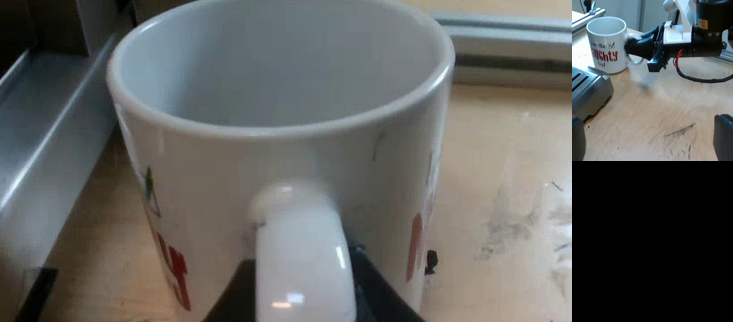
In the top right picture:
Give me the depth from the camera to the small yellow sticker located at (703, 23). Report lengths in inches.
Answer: 13.2 inches
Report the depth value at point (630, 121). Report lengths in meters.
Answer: 0.360 meters
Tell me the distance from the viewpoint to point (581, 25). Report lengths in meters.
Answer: 0.579 meters
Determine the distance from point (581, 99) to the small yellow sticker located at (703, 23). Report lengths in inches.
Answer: 8.9 inches
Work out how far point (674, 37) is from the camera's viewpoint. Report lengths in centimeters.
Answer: 37.0 centimeters
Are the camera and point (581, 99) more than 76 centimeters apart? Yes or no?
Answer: No
